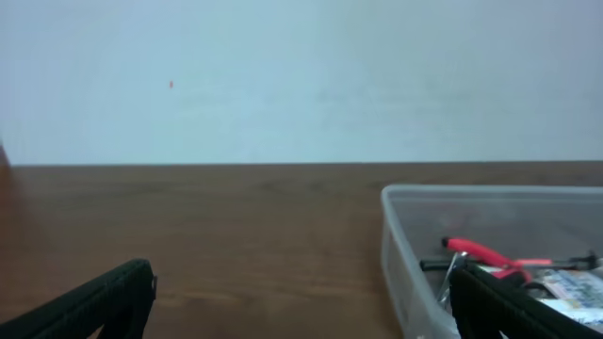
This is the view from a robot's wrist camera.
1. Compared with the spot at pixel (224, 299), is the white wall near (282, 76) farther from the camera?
yes
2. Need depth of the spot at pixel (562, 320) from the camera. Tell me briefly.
The camera is 0.061 m from the spot at pixel (562, 320).
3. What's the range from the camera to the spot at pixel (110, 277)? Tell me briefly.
Its depth is about 0.078 m.
